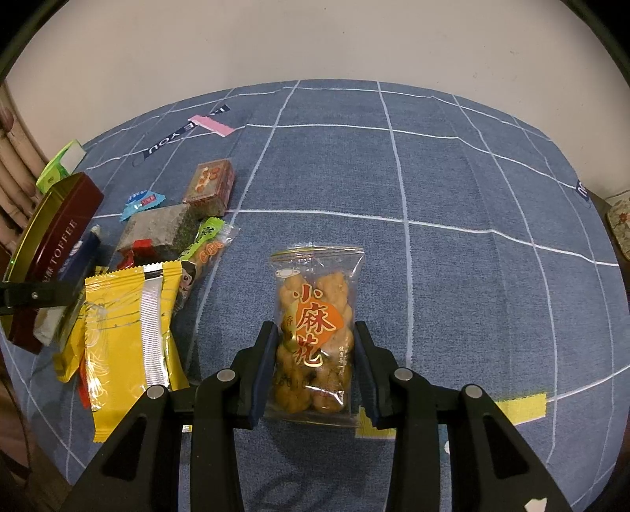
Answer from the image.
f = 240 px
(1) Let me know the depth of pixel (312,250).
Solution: 0.131 m.
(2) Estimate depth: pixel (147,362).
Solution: 0.091 m.
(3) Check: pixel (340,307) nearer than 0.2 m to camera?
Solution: Yes.
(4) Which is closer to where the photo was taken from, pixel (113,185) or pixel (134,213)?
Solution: Pixel (134,213).
